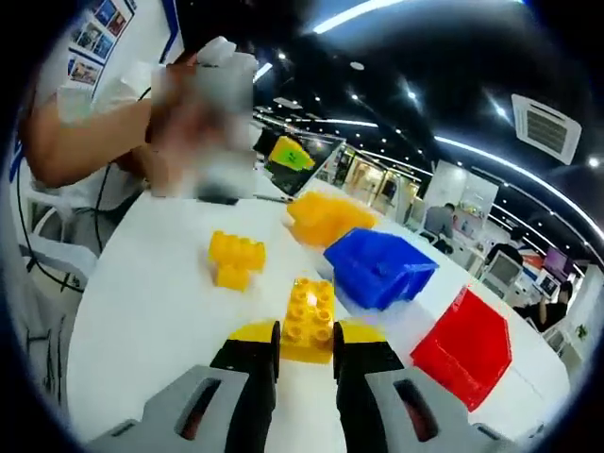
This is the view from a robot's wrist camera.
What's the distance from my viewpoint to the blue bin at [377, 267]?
approximately 36.5cm

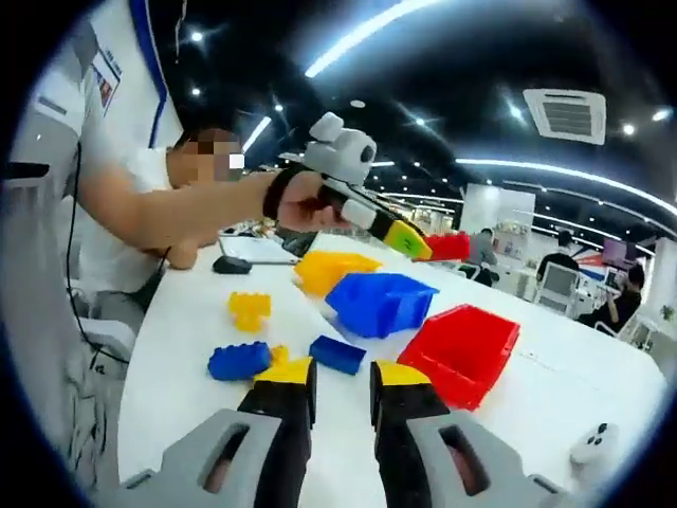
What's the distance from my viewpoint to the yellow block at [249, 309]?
approximately 29.0cm

